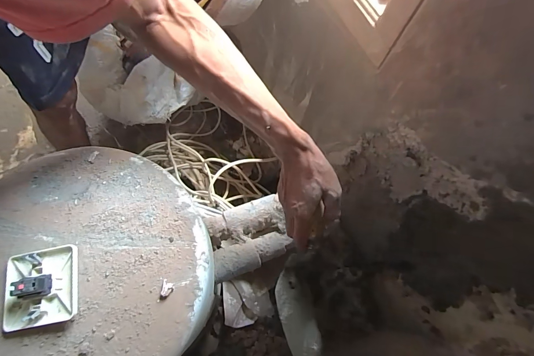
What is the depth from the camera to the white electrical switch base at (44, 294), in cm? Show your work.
Opposite edges: (40, 250), (40, 327)
True span across the view ≈ 8.4 cm
Span in pixels = 327 - 250 = 77 px
Focal length ≈ 300 px
Distance = focal length * true span / span in pixels = 300 * 8.4 / 77 = 32.7 cm
